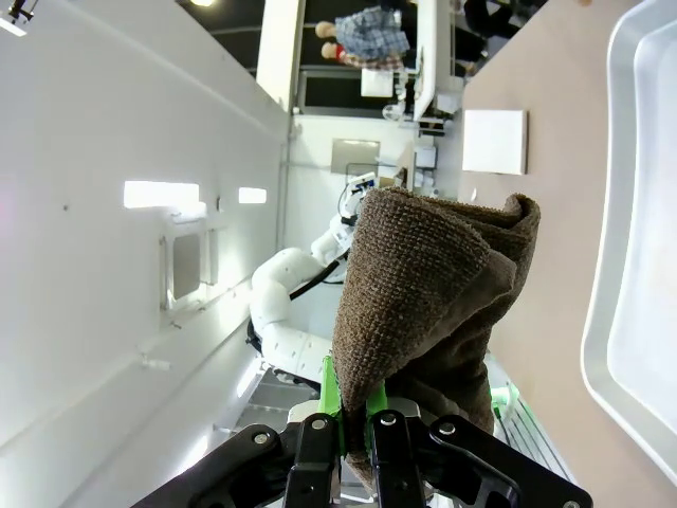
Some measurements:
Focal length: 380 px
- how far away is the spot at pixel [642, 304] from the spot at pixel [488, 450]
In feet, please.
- Between the spot at pixel [488, 450] and the spot at pixel [642, 304], the distance is 0.9 feet.
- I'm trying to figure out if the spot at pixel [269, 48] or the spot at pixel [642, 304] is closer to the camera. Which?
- Measured from the camera, the closer of the spot at pixel [269, 48] and the spot at pixel [642, 304] is the spot at pixel [642, 304].
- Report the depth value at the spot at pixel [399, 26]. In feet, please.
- The spot at pixel [399, 26] appears at a camera distance of 10.9 feet.
